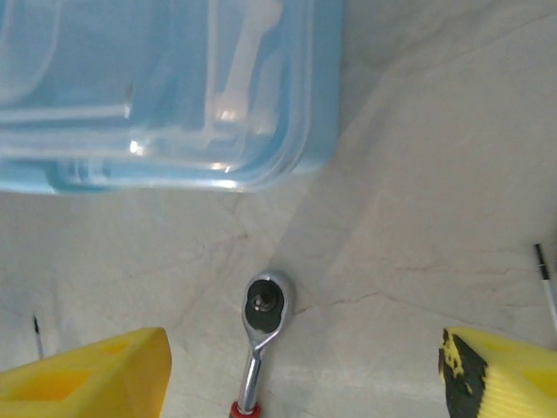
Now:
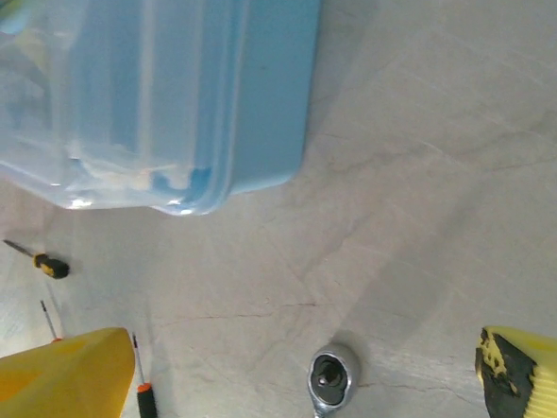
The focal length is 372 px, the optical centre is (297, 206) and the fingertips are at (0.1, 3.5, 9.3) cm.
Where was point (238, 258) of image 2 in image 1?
[163, 203]
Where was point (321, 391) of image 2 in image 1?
[257, 321]
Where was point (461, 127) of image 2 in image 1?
[385, 37]
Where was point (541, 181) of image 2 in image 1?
[446, 78]
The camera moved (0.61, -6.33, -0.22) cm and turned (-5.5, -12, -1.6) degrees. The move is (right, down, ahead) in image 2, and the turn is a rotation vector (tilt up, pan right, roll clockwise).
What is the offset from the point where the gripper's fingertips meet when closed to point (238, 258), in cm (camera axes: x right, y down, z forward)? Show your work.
Same point in image 1: (163, 203)
Lens distortion: small
With the camera's turn undone = (163, 203) rotated by (5.5, 12, 1.6) degrees = (246, 166)
Shift in y = 166 - 258 = -92 px
Pixels from centre = 166 - 206 = -40 px
Depth = (focal length * move down - pixels from centre * move ahead) / shift = (372 * (-6.33) - (-40) * (-0.22)) / (-92) = (-2354.76 - 8.8) / (-92) = -2363.56 / (-92) = 25.7 cm
Right of the camera = (x - centre x) * depth / focal length = (238 - 297) * 25.7 / 372 = -4.1 cm
Down from the camera = (y - centre y) * depth / focal length = (258 - 206) * 25.7 / 372 = 3.6 cm
Offset = (right, down, depth) - fingertips = (-4.1, 3.6, 25.7) - (0.1, 3.5, 9.3) = (-4.2, 0.1, 16.4) cm
Between the fingers? no
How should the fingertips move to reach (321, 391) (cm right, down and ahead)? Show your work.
Same point in image 1: (257, 321)
Lens distortion: small
With the camera's turn undone = (257, 321) rotated by (5.5, 12, 1.6) degrees = (333, 283)
Shift in y = 283 - 391 = -108 px
Pixels from centre = 283 - 206 = 77 px
Depth = (focal length * move down - pixels from centre * move ahead) / shift = (372 * (-6.33) - 77 * (-0.22)) / (-108) = (-2354.76 - (-16.94)) / (-108) = -2337.82 / (-108) = 21.6 cm
Right of the camera = (x - centre x) * depth / focal length = (321 - 297) * 21.6 / 372 = 1.4 cm
Down from the camera = (y - centre y) * depth / focal length = (391 - 206) * 21.6 / 372 = 10.7 cm
Offset = (right, down, depth) - fingertips = (1.4, 10.7, 21.6) - (0.1, 3.5, 9.3) = (1.3, 7.2, 12.3) cm
Between the fingers? no
